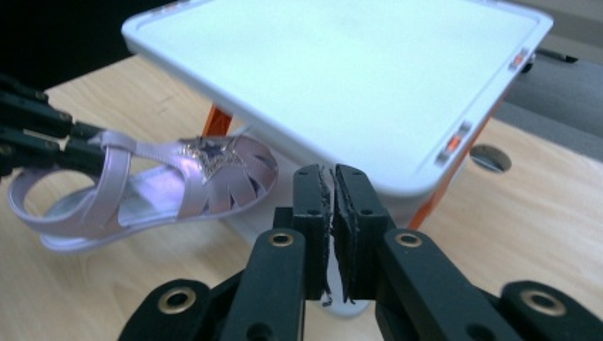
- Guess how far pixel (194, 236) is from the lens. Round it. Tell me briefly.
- 12 inches.
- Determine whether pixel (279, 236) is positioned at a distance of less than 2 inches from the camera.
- No.
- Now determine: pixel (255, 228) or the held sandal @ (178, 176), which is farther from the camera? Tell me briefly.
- Pixel (255, 228) is more distant.
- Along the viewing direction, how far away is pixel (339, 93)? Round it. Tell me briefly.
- Pixel (339, 93) sits about 7 inches away.
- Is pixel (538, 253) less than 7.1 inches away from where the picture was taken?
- No.
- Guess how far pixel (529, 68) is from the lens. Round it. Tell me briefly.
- It's roughly 66 inches from the lens.
